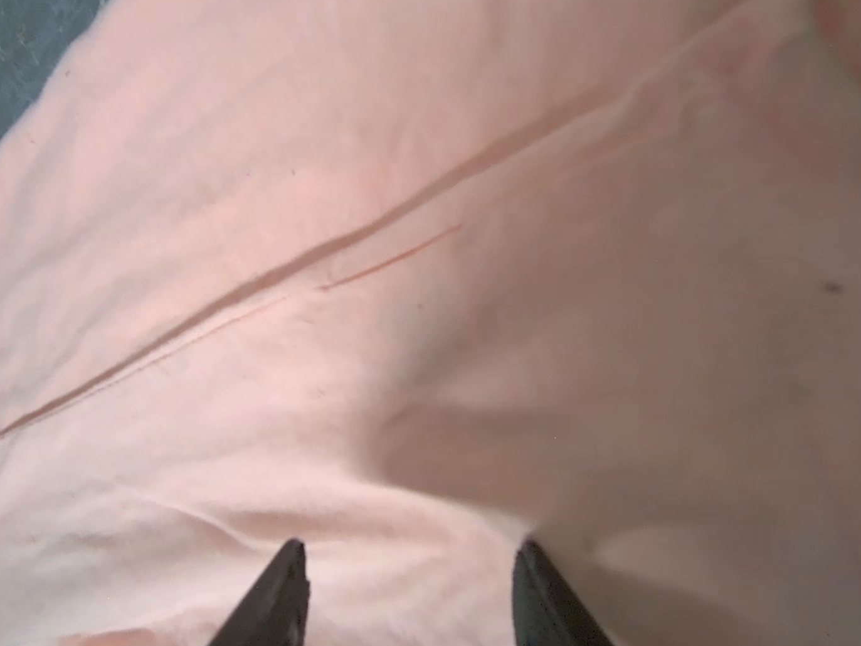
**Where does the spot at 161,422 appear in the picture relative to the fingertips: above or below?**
Above.

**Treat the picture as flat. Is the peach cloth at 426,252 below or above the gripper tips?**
Above.

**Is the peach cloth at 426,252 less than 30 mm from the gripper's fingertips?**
No.

